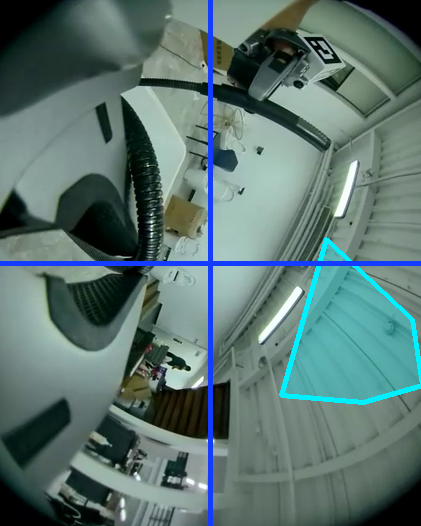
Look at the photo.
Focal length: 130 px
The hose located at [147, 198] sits 0.08 m from the camera.
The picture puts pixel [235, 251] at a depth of 2.98 m.
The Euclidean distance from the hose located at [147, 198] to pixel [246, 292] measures 3.32 m.
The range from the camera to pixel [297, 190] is 2.54 m.
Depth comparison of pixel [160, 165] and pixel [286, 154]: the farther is pixel [286, 154].
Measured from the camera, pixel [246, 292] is 3.17 m away.
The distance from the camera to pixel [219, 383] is 2.45 m.
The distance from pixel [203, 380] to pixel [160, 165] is 5.03 m.
